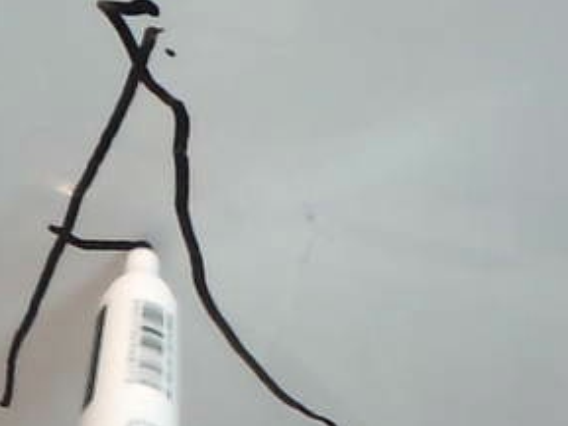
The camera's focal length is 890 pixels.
Work out how far the spot at (207, 354) is from the camera's viewpoint.

Approximately 191 millimetres.

Work out how far the spot at (34, 319) is from the camera's viewpoint.

Approximately 204 millimetres.

Work out how far the spot at (266, 148) is from the camera's viewpoint.

Approximately 171 millimetres.

Work out how far the spot at (374, 305) is from the camera's viewpoint.

Approximately 175 millimetres.

Work out how far the spot at (348, 342) is from the camera's viewpoint.

Approximately 179 millimetres.

Work out how far the spot at (211, 159) is from the camera's viewpoint.

Approximately 175 millimetres.

Could you estimate how far the spot at (185, 67) is from the camera?

Approximately 170 millimetres.

